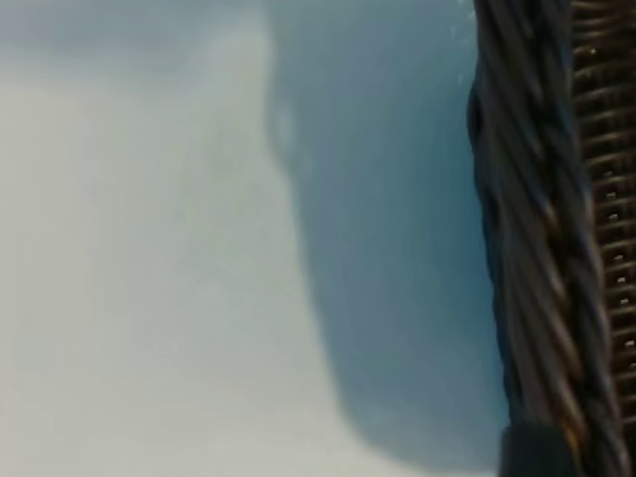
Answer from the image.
Need depth of the point at x=610, y=166 from the camera. Answer: 275mm
How far from the camera would you say the point at x=86, y=40 is? Answer: 275mm
What distance is the point at x=276, y=356 from the camera at? Answer: 288mm
Tell me if the point at x=357, y=73 is nearer to the camera than 100mm. Answer: No
How far from the camera would you say the point at x=444, y=209 is? Answer: 289mm
is the point at x=13, y=235 further away than 500mm from cam Answer: No
Estimate the distance from the camera to the point at x=250, y=412. Answer: 289mm
How far is it from the point at x=444, y=209 over to the point at x=276, y=356? Answer: 66mm
